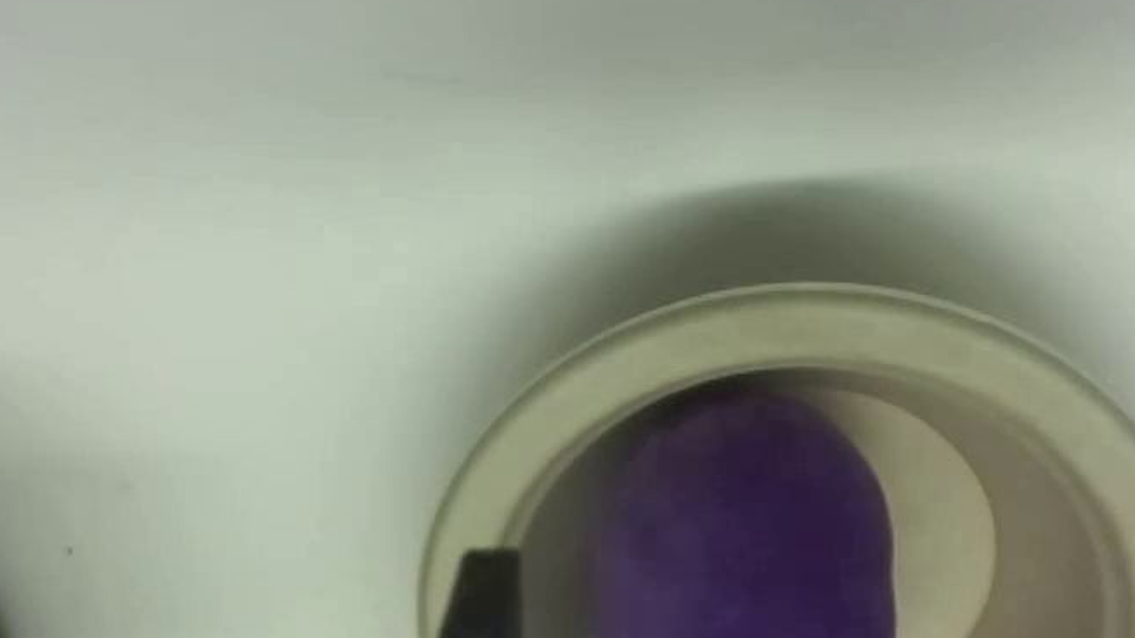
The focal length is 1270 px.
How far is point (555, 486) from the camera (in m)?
0.242
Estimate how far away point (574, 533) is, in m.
0.255
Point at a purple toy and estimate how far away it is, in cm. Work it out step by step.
Position in the image: (744, 548)
Edges: (596, 609), (892, 597)
Size in pixels = √((892 − 596)² + (609 − 597)²) = 296 px
True size ≈ 5.4 cm
Depth = focal length × true size ÷ size in pixels = 1270 × 5.4 ÷ 296 = 23.2 cm
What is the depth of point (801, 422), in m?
0.241
